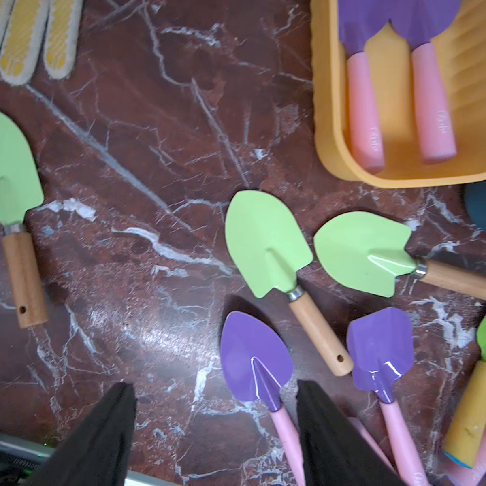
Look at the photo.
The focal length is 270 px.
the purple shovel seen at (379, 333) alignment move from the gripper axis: 16.8 cm to the right, then 11.4 cm down
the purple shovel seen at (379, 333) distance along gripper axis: 14.5 cm
